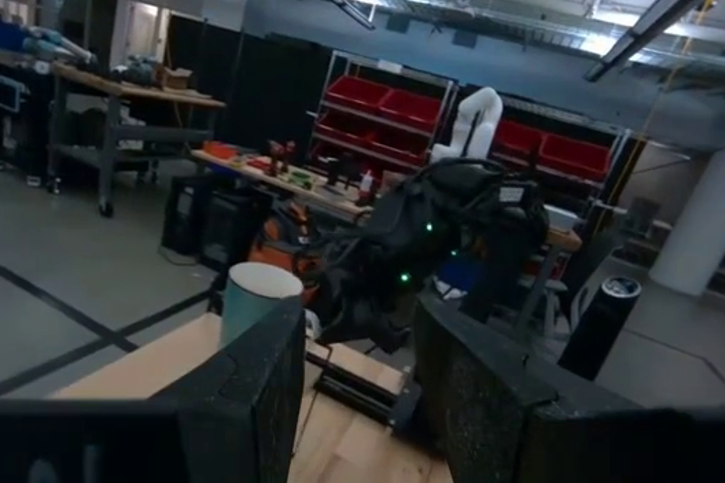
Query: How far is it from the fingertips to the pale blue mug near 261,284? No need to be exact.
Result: 43 cm
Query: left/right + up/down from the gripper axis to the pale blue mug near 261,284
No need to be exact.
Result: 9 cm left; 17 cm down
